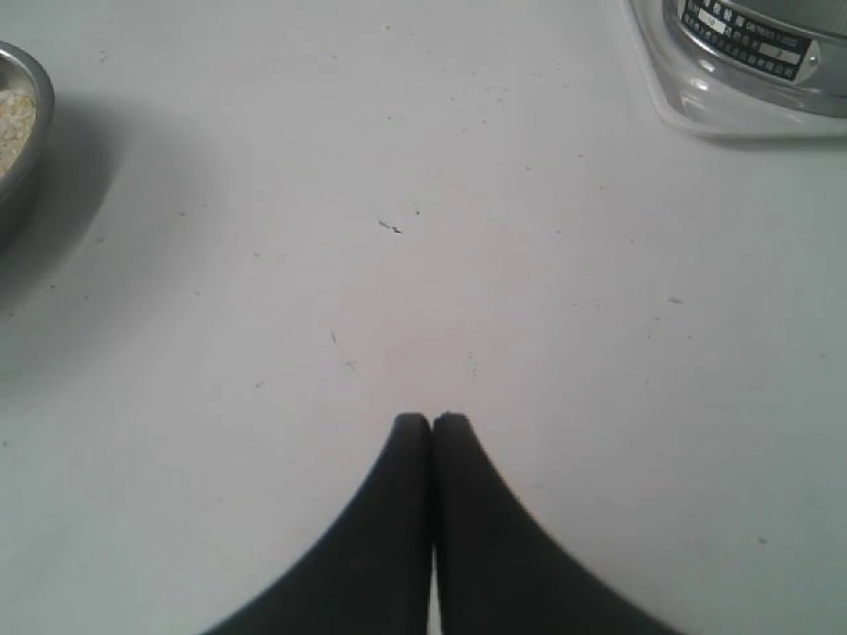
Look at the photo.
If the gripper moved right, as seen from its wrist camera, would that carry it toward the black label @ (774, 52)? yes
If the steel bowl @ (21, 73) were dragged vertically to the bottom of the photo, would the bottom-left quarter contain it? yes
